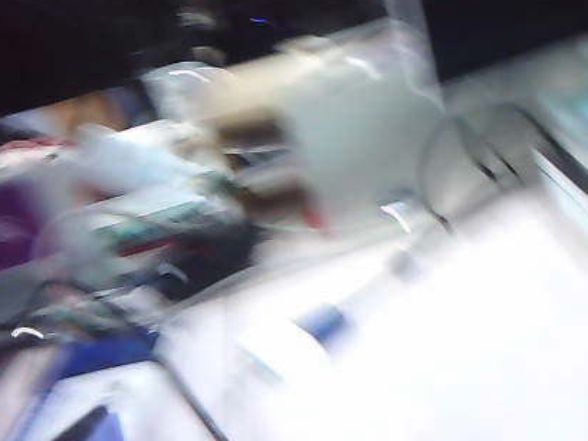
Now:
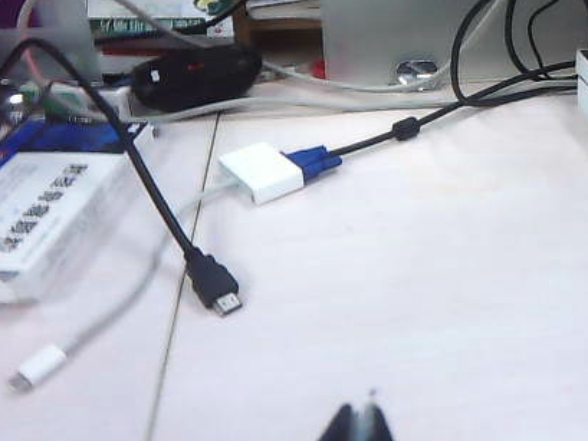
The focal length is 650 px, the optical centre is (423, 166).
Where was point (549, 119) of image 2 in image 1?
[524, 216]
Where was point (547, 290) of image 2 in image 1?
[552, 406]
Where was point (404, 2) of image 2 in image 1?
[369, 144]
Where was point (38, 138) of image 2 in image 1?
[75, 360]
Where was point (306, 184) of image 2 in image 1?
[321, 347]
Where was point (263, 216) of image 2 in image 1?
[288, 389]
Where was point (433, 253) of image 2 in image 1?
[445, 391]
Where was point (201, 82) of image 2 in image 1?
[206, 263]
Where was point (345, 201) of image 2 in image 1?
[357, 354]
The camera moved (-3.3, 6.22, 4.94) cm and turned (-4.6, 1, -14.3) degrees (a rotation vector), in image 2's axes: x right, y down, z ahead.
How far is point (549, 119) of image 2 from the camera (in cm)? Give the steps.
Match in image 1: (524, 216)
Lens distortion: small
With the camera's turn undone = (524, 216) rotated by (4.6, -1, 14.3) degrees = (503, 186)
Parallax in y = 186 - 119 = 67 px
Pixels from centre = 186 - 166 = 20 px
Depth = (focal length * move down - pixels from centre * move ahead) / parallax = (650 * 6.22 - 20 * 4.94) / 67 = (4043 - 98.8) / 67 = 3944.2 / 67 = 58.9 cm
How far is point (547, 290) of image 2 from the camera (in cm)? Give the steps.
Match in image 1: (552, 406)
Lens distortion: small
With the camera's turn undone = (552, 406) rotated by (4.6, -1, 14.3) degrees = (482, 370)
Parallax in y = 370 - 290 = 80 px
Pixels from centre = 370 - 166 = 204 px
Depth = (focal length * move down - pixels from centre * move ahead) / parallax = (650 * 6.22 - 204 * 4.94) / 80 = (4043 - 1007.76) / 80 = 3035.24 / 80 = 37.9 cm
